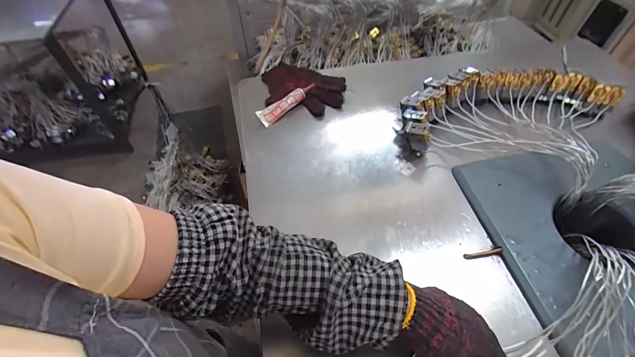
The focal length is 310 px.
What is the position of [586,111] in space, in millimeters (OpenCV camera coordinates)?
(543, -135, 622)

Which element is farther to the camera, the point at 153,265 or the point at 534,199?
the point at 534,199

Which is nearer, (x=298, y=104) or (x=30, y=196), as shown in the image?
(x=30, y=196)

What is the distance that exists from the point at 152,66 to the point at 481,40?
73.09 inches

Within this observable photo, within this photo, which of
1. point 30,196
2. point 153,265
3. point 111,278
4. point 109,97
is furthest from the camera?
point 109,97

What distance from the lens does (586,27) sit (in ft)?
6.67

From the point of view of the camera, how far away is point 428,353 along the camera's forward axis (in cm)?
29.6

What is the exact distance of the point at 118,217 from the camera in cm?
22.9

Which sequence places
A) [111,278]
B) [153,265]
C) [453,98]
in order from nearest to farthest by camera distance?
[111,278], [153,265], [453,98]

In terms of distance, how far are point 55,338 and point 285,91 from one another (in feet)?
1.92

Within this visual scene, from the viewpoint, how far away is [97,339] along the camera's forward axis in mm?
177

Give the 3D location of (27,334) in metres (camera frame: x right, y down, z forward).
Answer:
(-0.143, 0.077, 0.153)

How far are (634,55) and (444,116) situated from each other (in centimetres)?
230.8

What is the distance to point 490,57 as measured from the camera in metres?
0.74

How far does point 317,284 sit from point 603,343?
353mm

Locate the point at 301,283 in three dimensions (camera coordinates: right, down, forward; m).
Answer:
(-0.016, 0.102, 0.302)

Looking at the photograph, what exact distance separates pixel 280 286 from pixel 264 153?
0.34 m

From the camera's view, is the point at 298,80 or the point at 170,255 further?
the point at 298,80

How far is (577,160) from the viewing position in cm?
48.5

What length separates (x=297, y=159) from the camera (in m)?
0.57

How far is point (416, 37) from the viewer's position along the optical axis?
1.27 metres

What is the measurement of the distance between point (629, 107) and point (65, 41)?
229.2 centimetres

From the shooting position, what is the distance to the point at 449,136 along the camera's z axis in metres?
0.58
